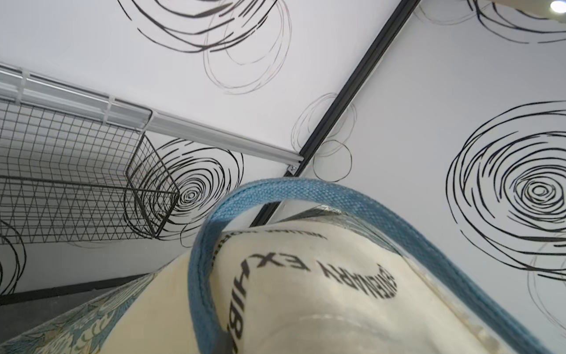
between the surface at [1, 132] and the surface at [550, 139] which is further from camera The surface at [550, 139]
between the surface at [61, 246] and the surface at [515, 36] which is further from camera The surface at [515, 36]
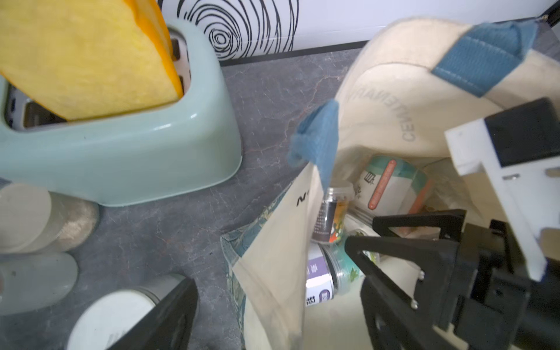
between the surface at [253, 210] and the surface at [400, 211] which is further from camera The surface at [253, 210]
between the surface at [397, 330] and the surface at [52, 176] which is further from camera The surface at [52, 176]
